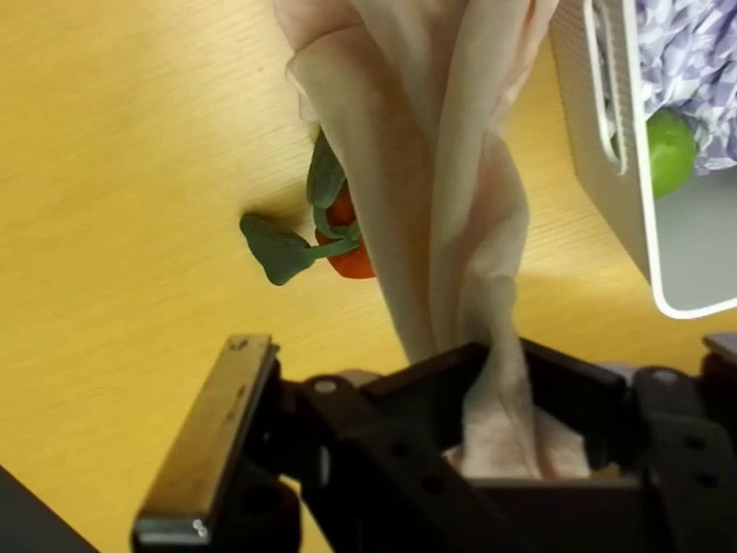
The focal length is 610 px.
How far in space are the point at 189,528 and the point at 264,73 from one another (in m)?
0.400

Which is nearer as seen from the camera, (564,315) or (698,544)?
(698,544)

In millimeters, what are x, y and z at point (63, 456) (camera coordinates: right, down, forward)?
(-322, 191, 643)

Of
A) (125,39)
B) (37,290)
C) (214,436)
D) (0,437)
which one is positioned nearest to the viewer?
(214,436)

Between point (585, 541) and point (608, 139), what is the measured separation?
0.335 meters

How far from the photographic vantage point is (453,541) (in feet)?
0.238

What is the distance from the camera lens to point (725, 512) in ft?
0.251

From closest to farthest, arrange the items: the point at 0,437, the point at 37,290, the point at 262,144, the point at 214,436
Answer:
the point at 214,436, the point at 262,144, the point at 37,290, the point at 0,437

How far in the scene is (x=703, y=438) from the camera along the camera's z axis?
9.2cm

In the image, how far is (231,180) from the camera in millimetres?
480

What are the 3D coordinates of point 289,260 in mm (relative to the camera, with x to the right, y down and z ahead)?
(-63, -13, 486)

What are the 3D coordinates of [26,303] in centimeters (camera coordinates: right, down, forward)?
(-29.8, 2.4, 53.3)

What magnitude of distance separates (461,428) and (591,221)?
419 millimetres

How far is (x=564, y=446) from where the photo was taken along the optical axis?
0.452 feet

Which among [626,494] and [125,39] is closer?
[626,494]

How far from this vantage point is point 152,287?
1.744 feet

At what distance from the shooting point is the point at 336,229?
0.452m

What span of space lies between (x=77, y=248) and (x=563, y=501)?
1.638 ft

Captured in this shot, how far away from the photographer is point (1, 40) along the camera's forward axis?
415 millimetres

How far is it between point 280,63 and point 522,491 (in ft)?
1.300

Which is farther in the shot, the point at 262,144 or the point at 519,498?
the point at 262,144

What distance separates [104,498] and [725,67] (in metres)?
0.714

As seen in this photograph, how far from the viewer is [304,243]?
0.481 m
